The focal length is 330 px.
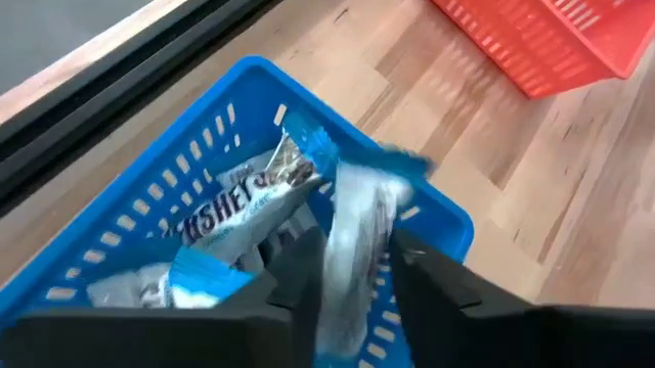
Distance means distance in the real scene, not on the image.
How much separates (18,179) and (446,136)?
0.219 meters

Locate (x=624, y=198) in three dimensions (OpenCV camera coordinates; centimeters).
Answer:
(21.6, 0.9, 24.0)

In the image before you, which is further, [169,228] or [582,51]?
[582,51]

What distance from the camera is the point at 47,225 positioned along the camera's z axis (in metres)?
0.141

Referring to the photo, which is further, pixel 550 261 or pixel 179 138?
pixel 550 261

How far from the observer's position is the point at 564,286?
0.206m

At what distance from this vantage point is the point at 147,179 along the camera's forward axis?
0.110 m

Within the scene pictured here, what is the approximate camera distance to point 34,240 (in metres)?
0.139

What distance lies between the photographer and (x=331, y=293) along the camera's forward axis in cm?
9.9

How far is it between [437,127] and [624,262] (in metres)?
0.160

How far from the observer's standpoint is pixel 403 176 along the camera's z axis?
4.71 inches

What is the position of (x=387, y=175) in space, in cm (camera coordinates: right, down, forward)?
(2.1, -0.4, 11.9)

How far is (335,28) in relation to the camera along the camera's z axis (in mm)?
210

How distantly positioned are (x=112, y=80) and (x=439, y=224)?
160 mm

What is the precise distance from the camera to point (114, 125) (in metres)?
0.157

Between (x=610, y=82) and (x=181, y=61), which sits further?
(x=610, y=82)

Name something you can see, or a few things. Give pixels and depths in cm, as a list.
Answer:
- blue-and-white bar (354, 230): 10.5 cm
- blue basket (154, 194): 11.7 cm

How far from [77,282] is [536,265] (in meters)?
0.233
